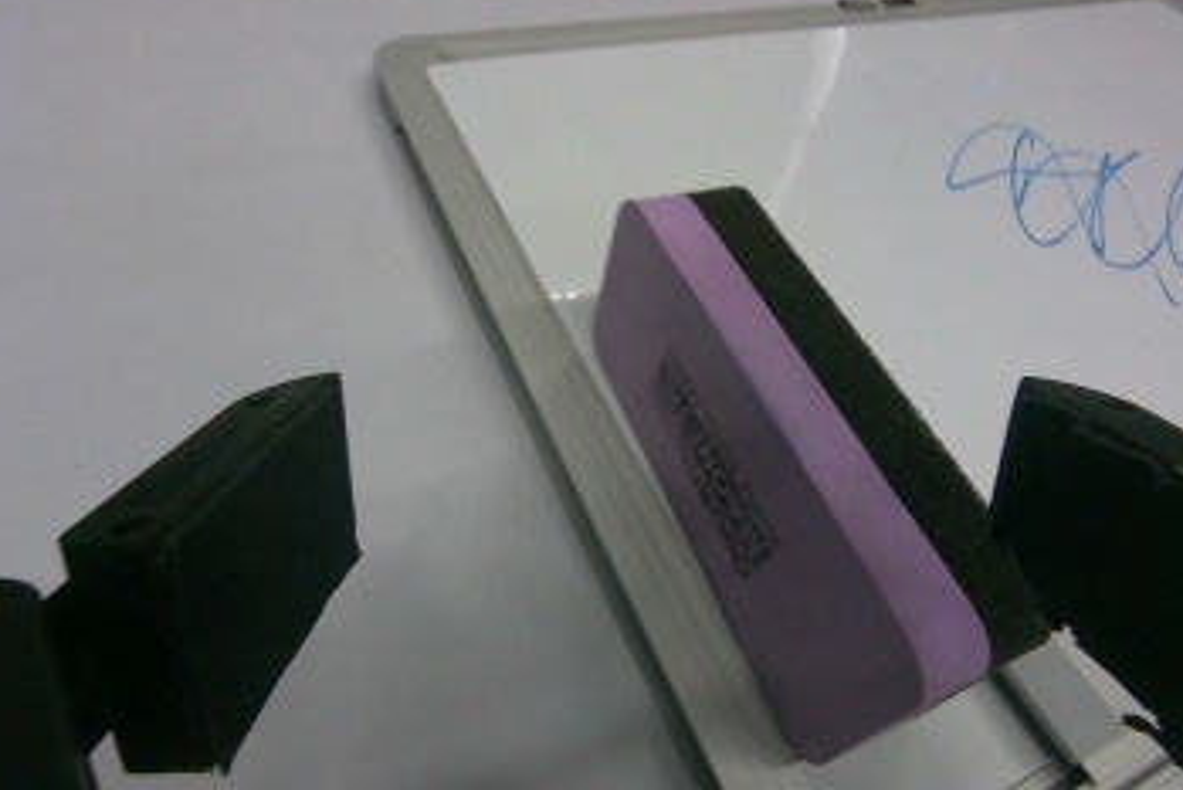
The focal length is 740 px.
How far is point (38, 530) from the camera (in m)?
0.15
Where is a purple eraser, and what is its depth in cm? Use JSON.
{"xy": [859, 632], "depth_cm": 12.0}
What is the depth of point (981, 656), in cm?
11.1
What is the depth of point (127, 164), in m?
0.22
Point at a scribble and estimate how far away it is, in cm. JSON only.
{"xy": [1069, 194], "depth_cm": 27.5}
